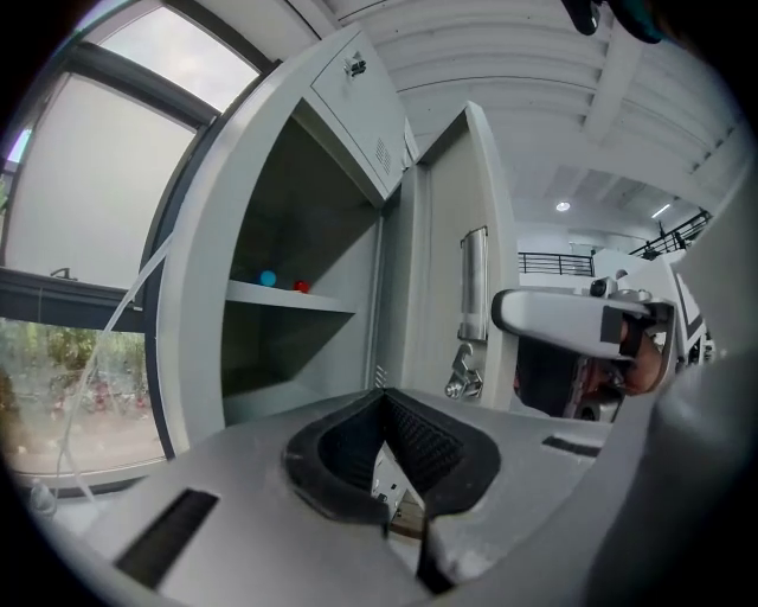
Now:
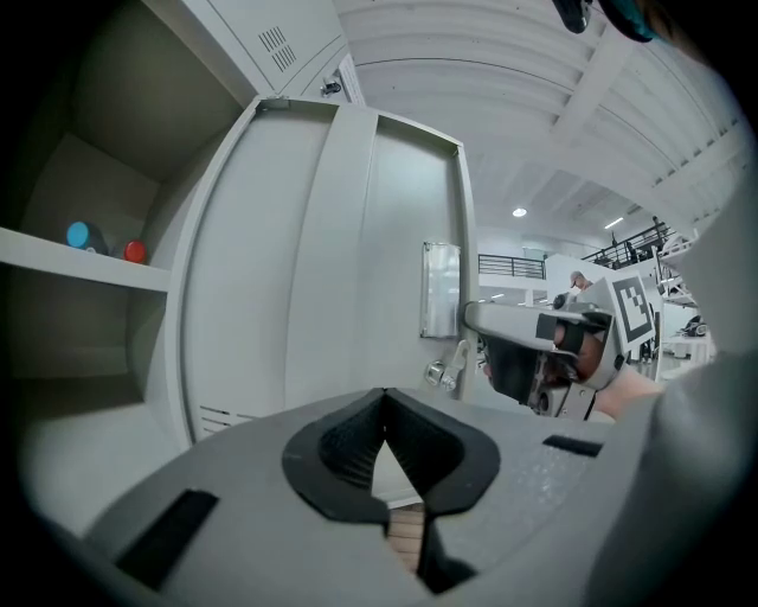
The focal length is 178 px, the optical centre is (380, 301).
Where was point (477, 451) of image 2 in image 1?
on the gripper
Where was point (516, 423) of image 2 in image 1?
on the gripper
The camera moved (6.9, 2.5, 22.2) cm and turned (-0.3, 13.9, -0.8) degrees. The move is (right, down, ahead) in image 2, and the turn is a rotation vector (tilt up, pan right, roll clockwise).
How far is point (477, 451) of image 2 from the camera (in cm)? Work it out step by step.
Match in image 1: it moves with the camera, so can't triangulate
Estimated depth ≈ 4.4 cm
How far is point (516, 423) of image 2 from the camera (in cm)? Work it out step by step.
Match in image 1: it moves with the camera, so can't triangulate
Estimated depth ≈ 5.3 cm
